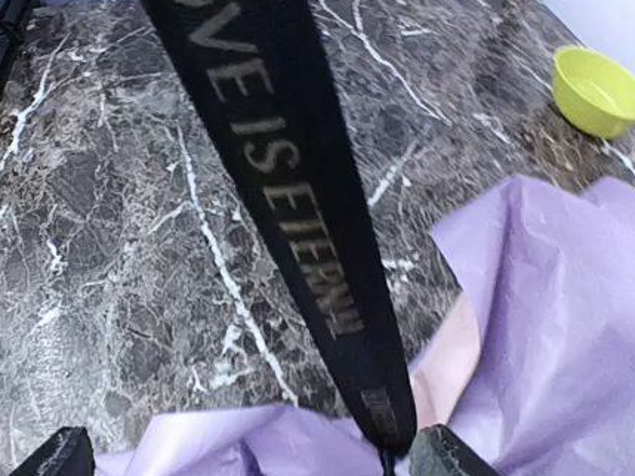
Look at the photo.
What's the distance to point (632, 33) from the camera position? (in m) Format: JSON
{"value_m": 0.529}
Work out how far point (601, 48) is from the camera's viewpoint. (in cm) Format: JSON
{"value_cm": 59.0}
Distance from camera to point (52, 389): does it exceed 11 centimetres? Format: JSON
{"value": true}
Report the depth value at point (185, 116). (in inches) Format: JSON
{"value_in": 16.7}
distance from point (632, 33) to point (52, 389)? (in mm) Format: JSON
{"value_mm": 715}
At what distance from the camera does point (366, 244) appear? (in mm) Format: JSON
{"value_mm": 106}
